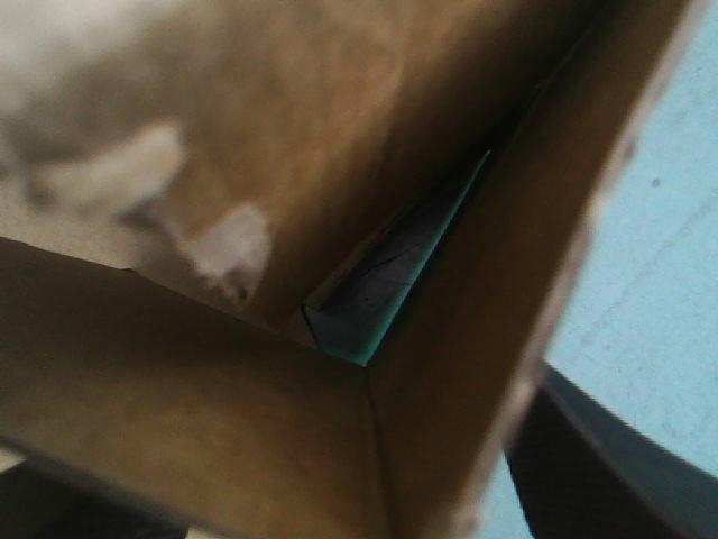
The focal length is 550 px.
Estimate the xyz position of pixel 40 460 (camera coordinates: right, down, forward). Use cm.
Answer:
(-4.1, 2.8, 7.2)

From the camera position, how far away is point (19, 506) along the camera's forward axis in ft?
0.207

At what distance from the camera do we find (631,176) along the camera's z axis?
0.224 meters

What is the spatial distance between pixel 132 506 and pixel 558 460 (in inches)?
2.62

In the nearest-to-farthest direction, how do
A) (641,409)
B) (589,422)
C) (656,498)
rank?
(656,498), (589,422), (641,409)

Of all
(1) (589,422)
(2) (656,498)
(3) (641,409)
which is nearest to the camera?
(2) (656,498)

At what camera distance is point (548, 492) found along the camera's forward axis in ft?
0.322

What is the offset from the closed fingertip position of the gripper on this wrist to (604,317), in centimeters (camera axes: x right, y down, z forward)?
(9.5, -0.3, 9.6)

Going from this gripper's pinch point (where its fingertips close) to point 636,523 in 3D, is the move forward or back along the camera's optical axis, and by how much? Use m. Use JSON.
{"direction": "back", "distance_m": 0.054}

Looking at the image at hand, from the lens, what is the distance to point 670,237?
0.727ft

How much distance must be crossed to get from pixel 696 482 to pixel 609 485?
0.42 inches

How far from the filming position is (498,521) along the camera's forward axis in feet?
0.683

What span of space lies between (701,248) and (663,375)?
5.2cm

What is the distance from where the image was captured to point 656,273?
0.722 feet

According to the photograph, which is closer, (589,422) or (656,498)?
(656,498)

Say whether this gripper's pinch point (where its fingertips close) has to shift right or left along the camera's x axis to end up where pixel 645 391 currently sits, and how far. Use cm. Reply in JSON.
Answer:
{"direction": "right", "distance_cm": 10.9}

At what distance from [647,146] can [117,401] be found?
21.7 cm

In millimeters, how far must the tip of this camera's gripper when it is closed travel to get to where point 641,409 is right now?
145

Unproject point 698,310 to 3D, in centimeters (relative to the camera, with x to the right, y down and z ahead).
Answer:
(13.3, 2.6, 21.9)

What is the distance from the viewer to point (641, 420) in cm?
21.4

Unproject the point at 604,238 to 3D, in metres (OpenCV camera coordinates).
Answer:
(0.098, -0.002, 0.222)

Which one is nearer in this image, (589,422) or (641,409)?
(589,422)

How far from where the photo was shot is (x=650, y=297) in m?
0.219

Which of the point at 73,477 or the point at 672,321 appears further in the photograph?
the point at 672,321

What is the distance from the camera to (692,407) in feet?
0.704

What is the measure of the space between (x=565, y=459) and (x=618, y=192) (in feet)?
0.526

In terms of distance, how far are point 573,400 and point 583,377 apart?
0.432 feet
